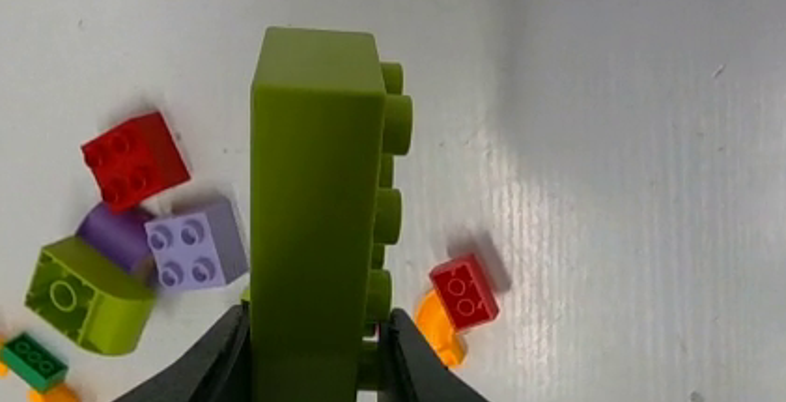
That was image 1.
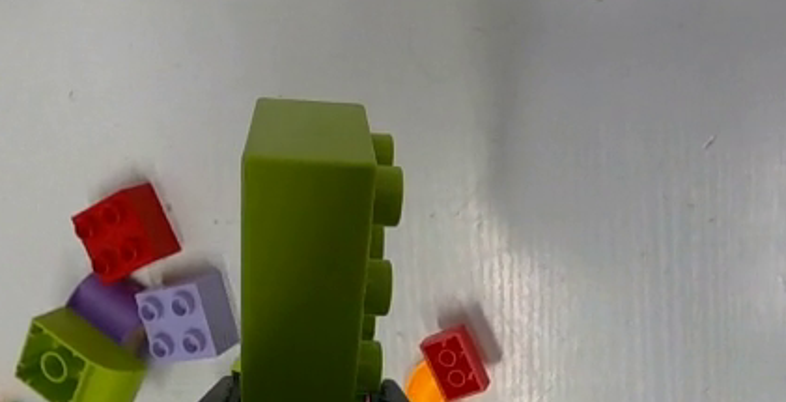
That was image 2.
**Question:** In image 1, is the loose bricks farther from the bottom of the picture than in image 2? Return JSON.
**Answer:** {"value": "yes"}

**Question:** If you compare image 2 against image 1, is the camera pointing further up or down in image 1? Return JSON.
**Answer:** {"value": "down"}

